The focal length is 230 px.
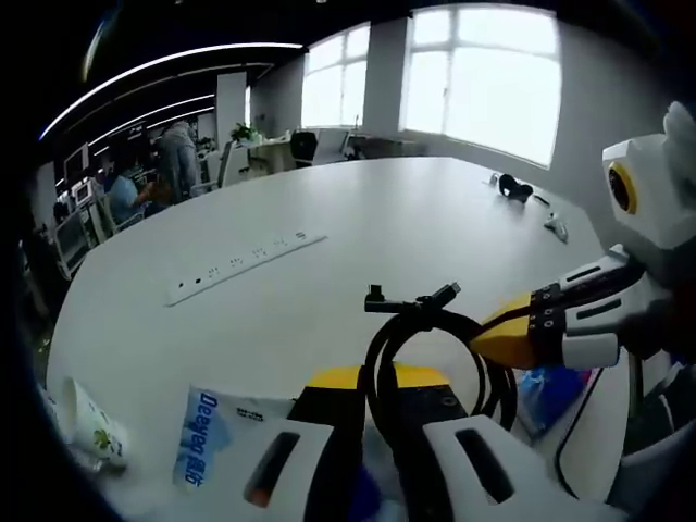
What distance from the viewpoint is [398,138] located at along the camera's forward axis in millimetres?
2449

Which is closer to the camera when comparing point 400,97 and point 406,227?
point 406,227

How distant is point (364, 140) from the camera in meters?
2.51

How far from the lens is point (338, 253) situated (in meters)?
0.36

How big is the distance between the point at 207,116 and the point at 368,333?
19.472 ft

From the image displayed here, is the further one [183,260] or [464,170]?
[464,170]

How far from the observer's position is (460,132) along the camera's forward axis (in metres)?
1.96

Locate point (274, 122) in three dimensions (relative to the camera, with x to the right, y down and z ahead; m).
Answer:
(-2.232, -3.376, 4.233)

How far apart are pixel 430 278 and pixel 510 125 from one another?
2.18m

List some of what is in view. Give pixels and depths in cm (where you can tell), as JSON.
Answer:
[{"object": "blue-and-white packet", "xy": [212, 435], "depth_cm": 11.5}, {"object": "paper cup", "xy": [92, 430]}, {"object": "white power strip", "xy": [245, 264], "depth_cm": 32.2}, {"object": "counter", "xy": [435, 218], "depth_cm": 50.1}, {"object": "coiled black cable", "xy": [435, 348]}]

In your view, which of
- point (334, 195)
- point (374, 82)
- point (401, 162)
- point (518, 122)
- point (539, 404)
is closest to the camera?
point (539, 404)

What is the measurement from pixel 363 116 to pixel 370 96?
0.33 m

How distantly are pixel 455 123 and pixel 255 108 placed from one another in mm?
5560

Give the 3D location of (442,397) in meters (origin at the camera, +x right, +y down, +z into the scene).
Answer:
(0.026, 0.048, 0.072)

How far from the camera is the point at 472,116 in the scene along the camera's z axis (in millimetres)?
1778

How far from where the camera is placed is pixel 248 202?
0.55m

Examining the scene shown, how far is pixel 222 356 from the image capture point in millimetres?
191

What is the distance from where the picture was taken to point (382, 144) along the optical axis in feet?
7.60
